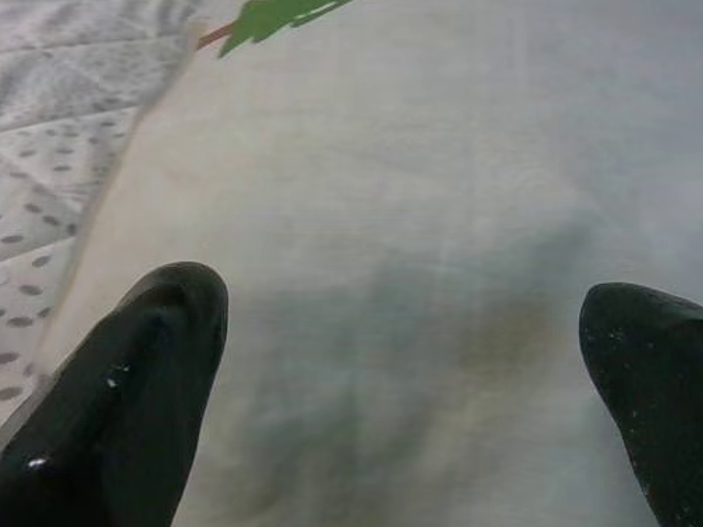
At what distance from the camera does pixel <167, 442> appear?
76 millimeters or so.
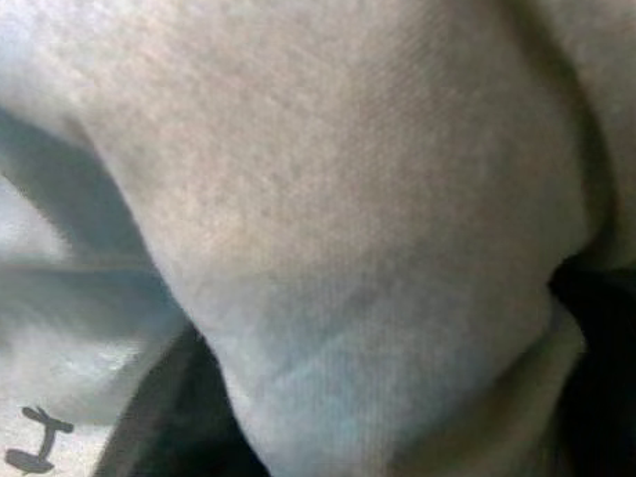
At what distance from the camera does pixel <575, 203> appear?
57 millimeters or so.
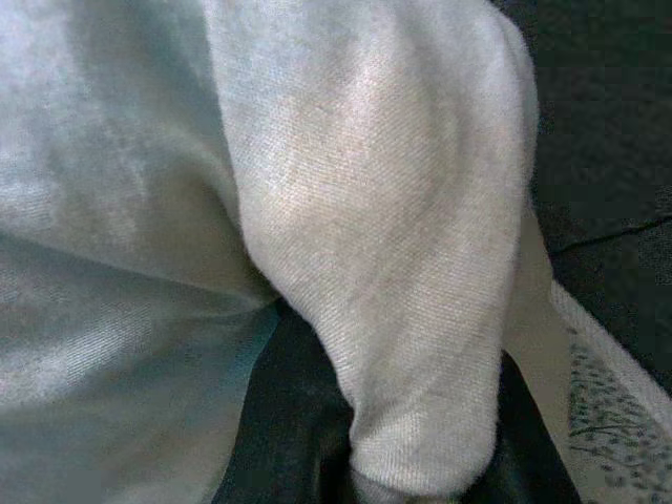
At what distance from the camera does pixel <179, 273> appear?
67 millimeters or so.
